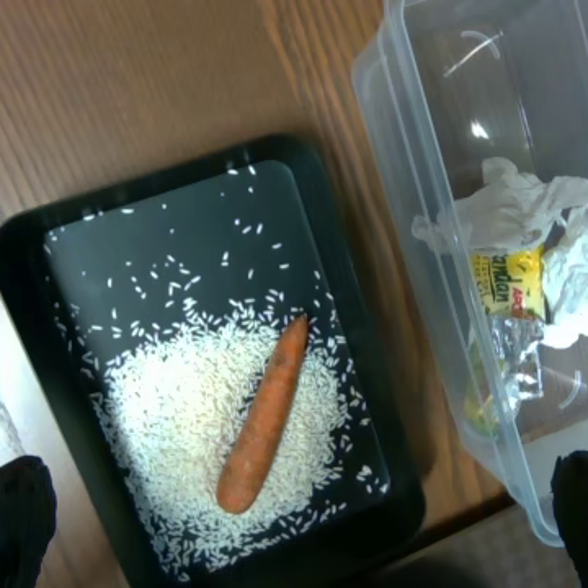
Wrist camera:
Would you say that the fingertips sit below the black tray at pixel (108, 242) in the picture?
Yes
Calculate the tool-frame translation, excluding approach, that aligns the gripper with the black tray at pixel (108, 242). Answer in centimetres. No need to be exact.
Left by 12cm; down by 4cm
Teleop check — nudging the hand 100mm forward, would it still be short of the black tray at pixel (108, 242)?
Yes
